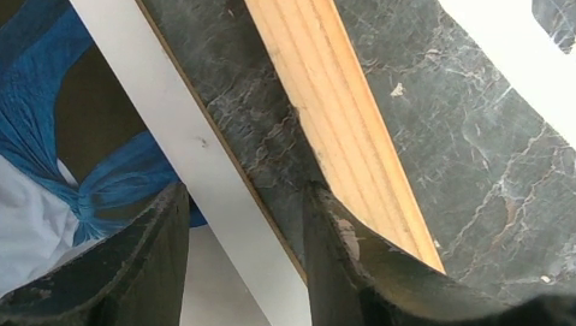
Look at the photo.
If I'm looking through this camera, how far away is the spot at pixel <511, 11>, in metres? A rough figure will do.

0.14m, roughly.

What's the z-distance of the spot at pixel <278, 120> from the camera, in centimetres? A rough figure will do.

I'd estimate 15cm.

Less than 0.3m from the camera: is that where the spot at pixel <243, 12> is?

Yes.

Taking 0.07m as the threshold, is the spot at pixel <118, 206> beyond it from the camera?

Yes.

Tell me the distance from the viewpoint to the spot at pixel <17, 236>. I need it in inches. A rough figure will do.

Somewhere near 6in.

